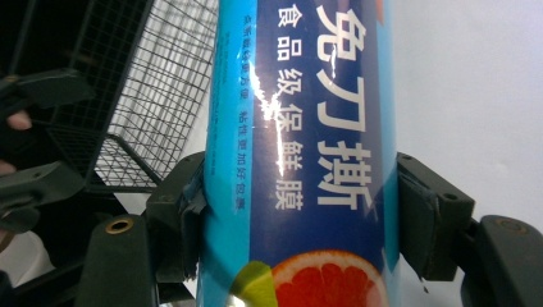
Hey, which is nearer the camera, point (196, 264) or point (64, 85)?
point (196, 264)
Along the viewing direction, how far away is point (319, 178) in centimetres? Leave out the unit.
6
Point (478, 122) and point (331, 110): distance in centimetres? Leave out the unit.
12
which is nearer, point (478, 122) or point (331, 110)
point (331, 110)
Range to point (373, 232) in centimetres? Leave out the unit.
7
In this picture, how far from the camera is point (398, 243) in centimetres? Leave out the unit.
8
